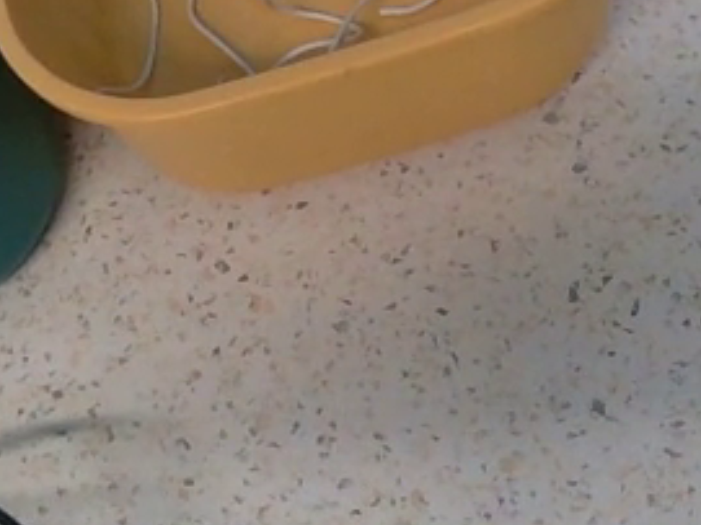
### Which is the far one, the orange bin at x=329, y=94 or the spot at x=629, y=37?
The spot at x=629, y=37.

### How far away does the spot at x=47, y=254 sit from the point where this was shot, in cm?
30.4cm.

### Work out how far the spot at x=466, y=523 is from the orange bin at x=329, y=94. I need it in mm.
109mm.

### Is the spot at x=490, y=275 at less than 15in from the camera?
Yes.

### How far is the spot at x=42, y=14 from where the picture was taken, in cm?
27.1cm.

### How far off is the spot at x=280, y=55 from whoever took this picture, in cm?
30.7cm.

